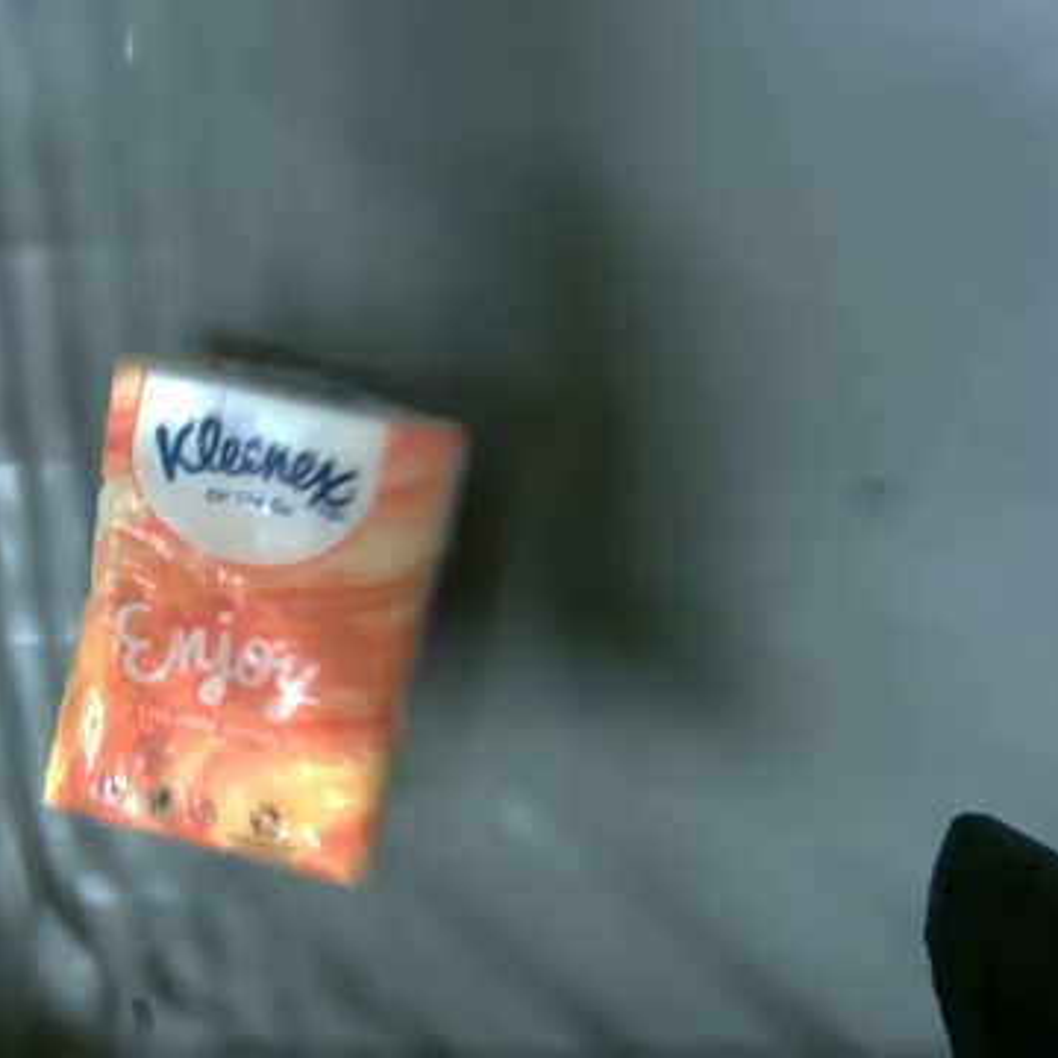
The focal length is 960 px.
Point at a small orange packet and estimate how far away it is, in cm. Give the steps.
Pixel: (280, 489)
Opposite edges: (187, 838), (296, 393)
Size in the image = √((296 - 187)² + (838 - 393)²) = 458 px
Real size ≈ 6.5 cm
Depth = focal length × real size / size in the image = 960 × 6.5 / 458 = 13.6 cm
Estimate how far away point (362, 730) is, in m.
0.134
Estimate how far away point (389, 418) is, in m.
0.131
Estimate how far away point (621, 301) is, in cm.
15.8
